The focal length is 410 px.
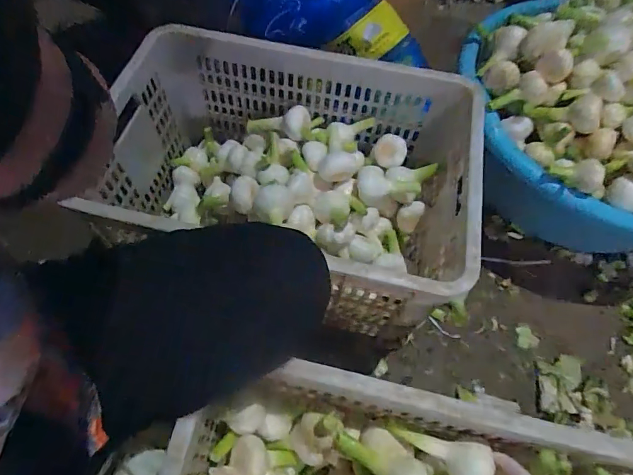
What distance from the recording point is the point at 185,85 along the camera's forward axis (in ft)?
2.43

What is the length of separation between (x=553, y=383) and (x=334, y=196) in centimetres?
46.3

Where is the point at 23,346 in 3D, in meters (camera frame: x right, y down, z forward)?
(-0.181, 0.067, 0.250)

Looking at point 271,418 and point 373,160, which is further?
point 373,160

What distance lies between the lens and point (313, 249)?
42.2cm

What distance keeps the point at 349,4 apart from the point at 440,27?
0.74 metres

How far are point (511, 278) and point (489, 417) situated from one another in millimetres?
449

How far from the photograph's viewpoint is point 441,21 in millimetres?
1261

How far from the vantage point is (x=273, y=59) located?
644 millimetres

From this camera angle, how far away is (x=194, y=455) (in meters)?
0.42

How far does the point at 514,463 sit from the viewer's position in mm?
445

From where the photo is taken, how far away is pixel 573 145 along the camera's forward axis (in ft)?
2.17

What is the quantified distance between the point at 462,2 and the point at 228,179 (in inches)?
38.27

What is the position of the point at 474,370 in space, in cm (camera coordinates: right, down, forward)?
(26.2, 21.8, 71.9)

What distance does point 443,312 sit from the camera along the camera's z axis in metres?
0.74

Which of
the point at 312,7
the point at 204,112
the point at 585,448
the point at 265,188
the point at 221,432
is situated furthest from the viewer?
the point at 204,112

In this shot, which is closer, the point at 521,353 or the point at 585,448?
the point at 585,448

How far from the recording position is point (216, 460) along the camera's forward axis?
0.48 metres

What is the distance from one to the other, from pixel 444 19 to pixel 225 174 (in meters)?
0.95

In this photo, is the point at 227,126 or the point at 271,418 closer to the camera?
the point at 271,418

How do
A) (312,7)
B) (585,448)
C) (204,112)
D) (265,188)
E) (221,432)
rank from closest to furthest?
1. (585,448)
2. (221,432)
3. (265,188)
4. (312,7)
5. (204,112)

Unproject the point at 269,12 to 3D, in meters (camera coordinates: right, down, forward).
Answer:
(-0.085, -0.406, 0.707)

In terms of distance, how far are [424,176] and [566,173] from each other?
0.653 ft
